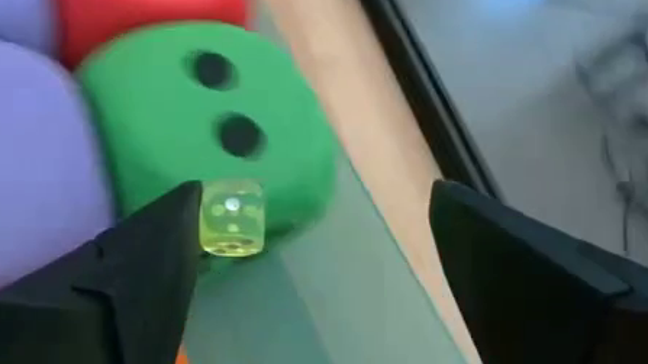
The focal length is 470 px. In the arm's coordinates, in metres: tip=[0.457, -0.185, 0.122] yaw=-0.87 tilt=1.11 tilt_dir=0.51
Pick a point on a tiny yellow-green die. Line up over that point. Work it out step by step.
Tiny yellow-green die: pixel (232, 216)
Spot straight below the gripper: (190, 341)
Gap right in the image ≈ -0.018 m (measured parallel to the ground, though from here the point appears right of the landing spot)
Gap up in the image ≈ -0.006 m (measured parallel to the ground, though from here the point appears above the landing spot)
Image right, in the arm's axes = (cos(yaw), sin(yaw)) = (cos(-0.87), sin(-0.87)) = (0.645, -0.764)
Image up, in the arm's axes = (-sin(yaw), cos(yaw)) = (0.764, 0.645)
Move = gap right × image right + gap up × image up = -0.018 × (0.645, -0.764) + (-0.006) × (0.764, 0.645) = (-0.016, 0.010) m
Goal = tip + move = (0.457, -0.185) + (-0.016, 0.010) = (0.441, -0.175) m
Length of the move = √((-0.016)² + 0.010²) = 0.019 m
Lined up before the move (within 0.02 m)? 0.019 < 0.02, so yes
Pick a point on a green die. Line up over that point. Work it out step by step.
Green die: pixel (210, 132)
Spot straight below the gripper: (190, 341)
Gap right in the image ≈ -0.021 m (measured parallel to the ground, though from here the point appears right of the landing spot)
Gap up in the image ≈ 0.034 m
Image right, in the arm's axes = (cos(yaw), sin(yaw)) = (cos(-0.87), sin(-0.87)) = (0.645, -0.764)
Image up, in the arm's axes = (-sin(yaw), cos(yaw)) = (0.764, 0.645)
Move = gap right × image right + gap up × image up = -0.021 × (0.645, -0.764) + 0.034 × (0.764, 0.645) = (0.012, 0.038) m
Goal = tip + move = (0.457, -0.185) + (0.012, 0.038) = (0.469, -0.147) m
Length of the move = √(0.012² + 0.038²) = 0.040 m
Lined up before the move (within 0.02 m)? 0.040 ≥ 0.02, so no
